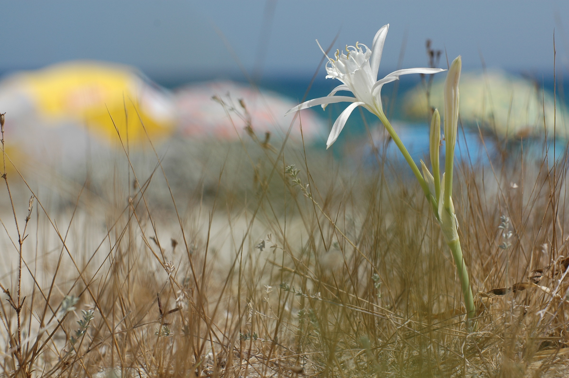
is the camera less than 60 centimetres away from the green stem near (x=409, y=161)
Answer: yes
